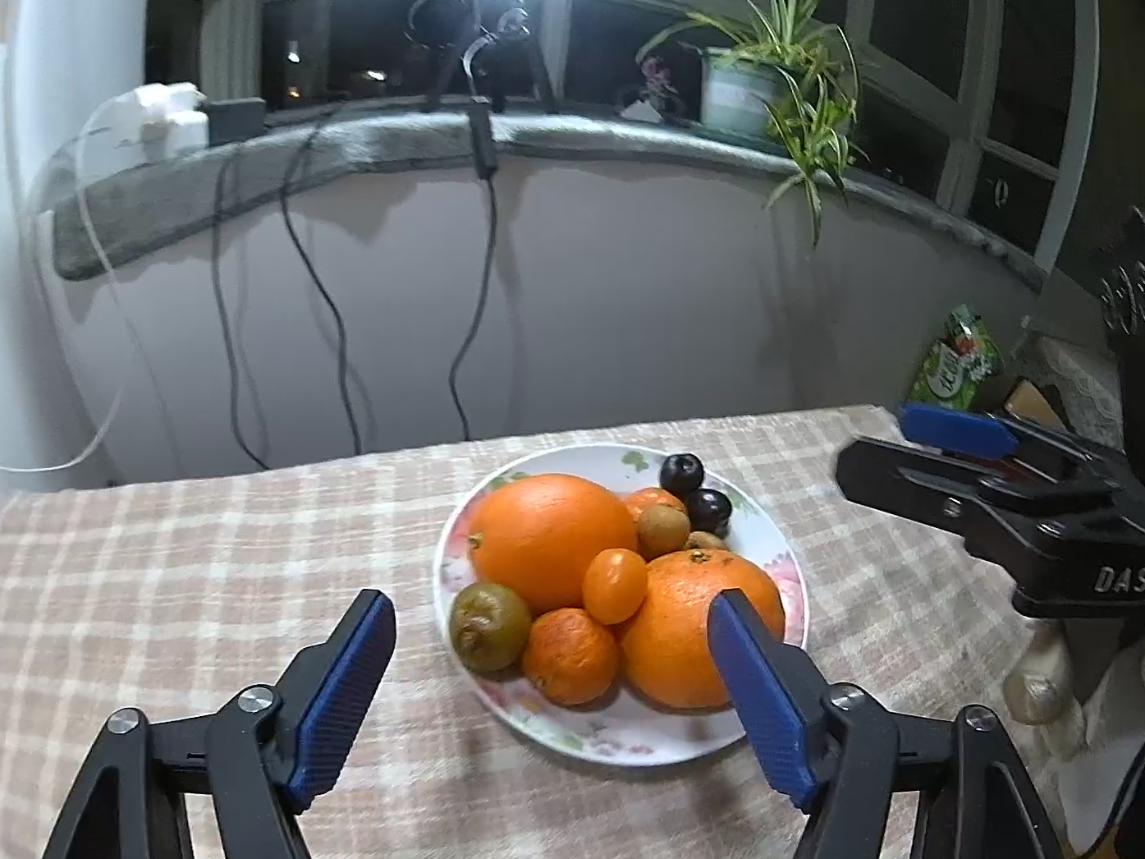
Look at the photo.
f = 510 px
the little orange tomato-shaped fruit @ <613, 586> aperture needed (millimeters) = 24
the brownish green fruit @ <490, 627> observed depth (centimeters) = 17.3
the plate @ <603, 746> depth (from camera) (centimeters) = 16.7
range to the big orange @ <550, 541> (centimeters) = 19.6
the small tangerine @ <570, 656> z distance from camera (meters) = 0.173
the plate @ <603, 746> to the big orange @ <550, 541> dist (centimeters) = 8.3
